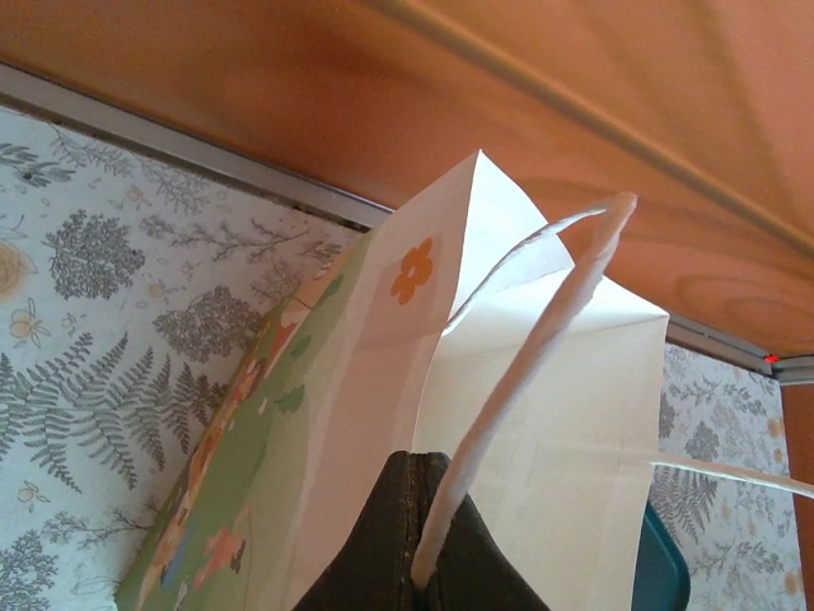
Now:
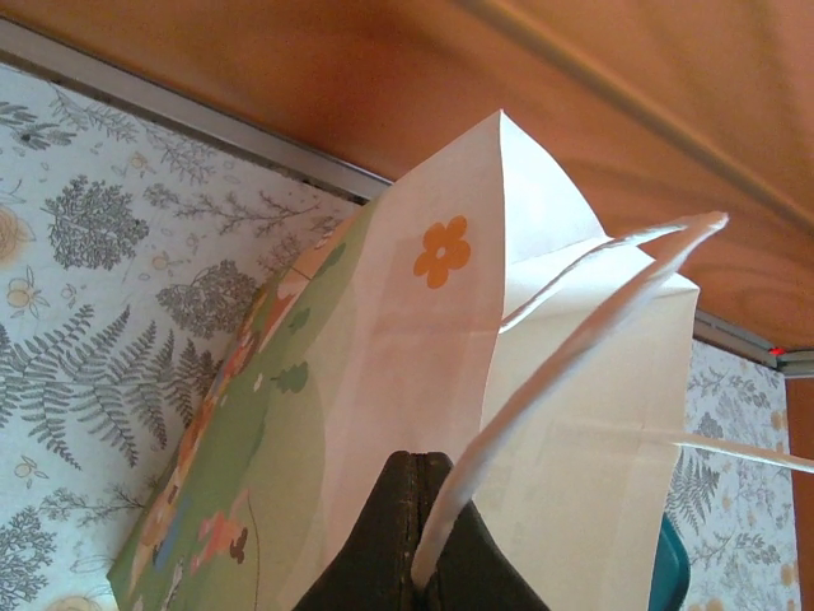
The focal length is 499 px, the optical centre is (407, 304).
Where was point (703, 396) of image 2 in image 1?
[697, 405]
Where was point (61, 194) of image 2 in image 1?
[61, 228]
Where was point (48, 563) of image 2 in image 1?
[50, 585]
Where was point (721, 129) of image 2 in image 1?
[692, 146]
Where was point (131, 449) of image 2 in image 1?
[130, 472]
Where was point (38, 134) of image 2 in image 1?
[39, 172]
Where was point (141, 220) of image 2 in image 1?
[138, 251]
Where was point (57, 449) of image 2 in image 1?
[58, 474]
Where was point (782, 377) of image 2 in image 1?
[777, 384]
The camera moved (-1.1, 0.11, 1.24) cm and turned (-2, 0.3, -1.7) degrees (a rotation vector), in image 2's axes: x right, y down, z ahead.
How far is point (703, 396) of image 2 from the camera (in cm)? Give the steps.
In image 1: (697, 405)
Lens distortion: small
With the camera's turn undone = (697, 405) rotated by (2, -0.3, 1.7) degrees = (689, 395)
Parallax in x = 689 - 703 = -14 px
Pixels from centre = 689 - 407 = 282 px
Depth = (focal length · move right - pixels from centre · move ahead) / parallax = (499 · (-1.1) - 282 · 1.24) / (-14) = (-548.9 - 349.68) / (-14) = -898.58 / (-14) = 64.2 cm
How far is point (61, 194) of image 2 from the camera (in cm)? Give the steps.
In image 1: (61, 228)
Lens distortion: small
With the camera's turn undone = (61, 228) rotated by (2, -0.3, 1.7) degrees = (58, 199)
Parallax in y = 199 - 194 = 5 px, too small to triangulate
Depth by eye ≈ 31.4 cm
